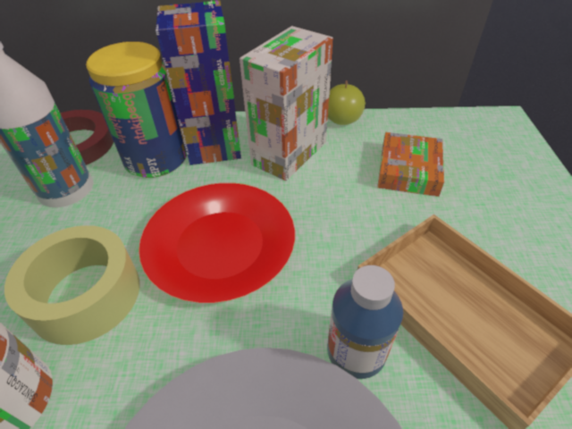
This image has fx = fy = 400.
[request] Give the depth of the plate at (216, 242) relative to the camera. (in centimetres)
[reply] 46
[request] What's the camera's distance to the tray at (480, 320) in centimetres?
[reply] 39
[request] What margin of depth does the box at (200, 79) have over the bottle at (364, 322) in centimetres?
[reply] 17
